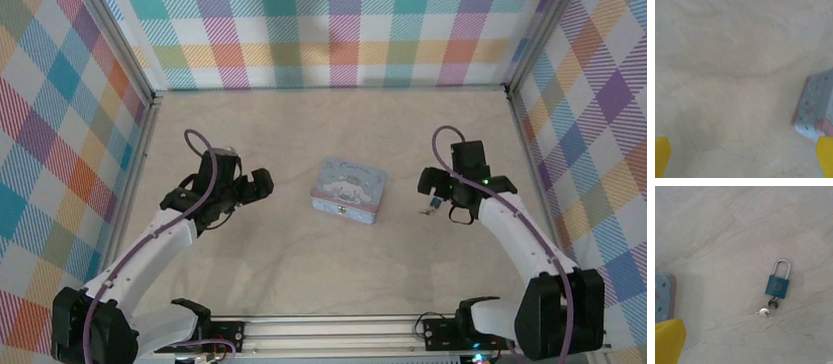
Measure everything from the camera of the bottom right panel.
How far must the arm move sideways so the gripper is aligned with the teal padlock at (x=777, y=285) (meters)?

Right: 0.015m.

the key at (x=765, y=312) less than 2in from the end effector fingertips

No.

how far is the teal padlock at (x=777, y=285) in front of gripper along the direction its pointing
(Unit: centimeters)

~9.7cm.

